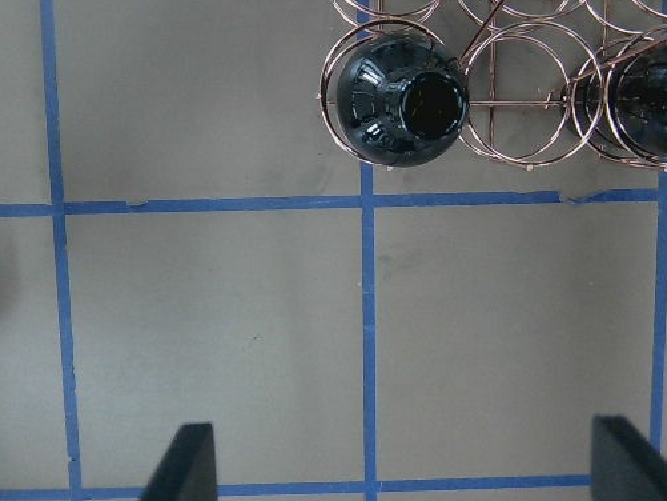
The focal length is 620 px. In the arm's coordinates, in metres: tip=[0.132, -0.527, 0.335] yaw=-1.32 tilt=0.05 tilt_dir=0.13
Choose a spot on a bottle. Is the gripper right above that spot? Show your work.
Bottle: at (401, 92)
Going straight down, the gripper lands at: (367, 261)
Offset right in the image ~ 0.008 m
Offset up in the image ~ 0.097 m
Image right, in the arm's axes = (cos(yaw), sin(yaw)) = (cos(-1.32), sin(-1.32)) = (0.248, -0.969)
Image up, in the arm's axes = (-sin(yaw), cos(yaw)) = (0.969, 0.248)
Move = offset right * image right + offset up * image up = 0.008 * (0.248, -0.969) + 0.097 * (0.969, 0.248) = (0.096, 0.016) m
Target = tip + move = (0.132, -0.527) + (0.096, 0.016) = (0.228, -0.511) m
Distance to move = sqrt(0.096**2 + 0.016**2) = 0.097 m
Lined up (within 0.02 m)? 0.097 >= 0.02, so no
